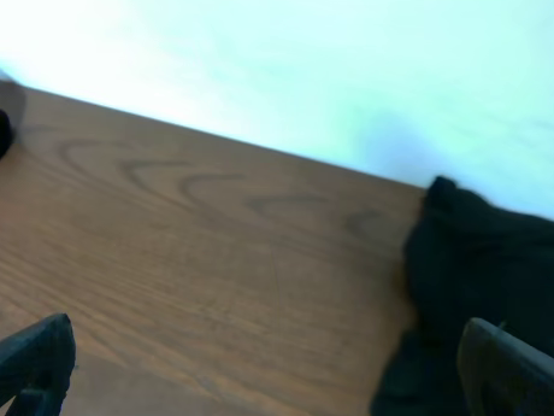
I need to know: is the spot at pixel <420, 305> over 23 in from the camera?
No
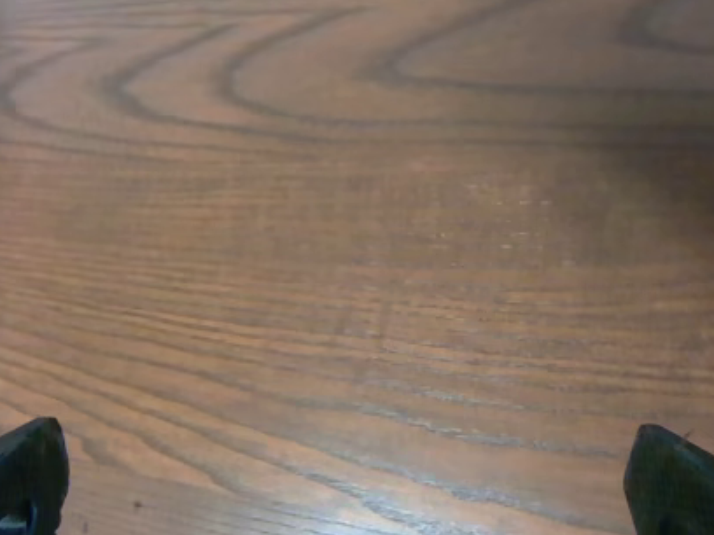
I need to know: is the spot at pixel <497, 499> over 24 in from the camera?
No
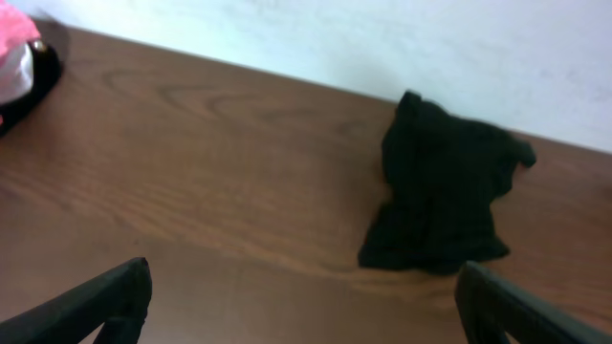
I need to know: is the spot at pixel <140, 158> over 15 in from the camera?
Yes
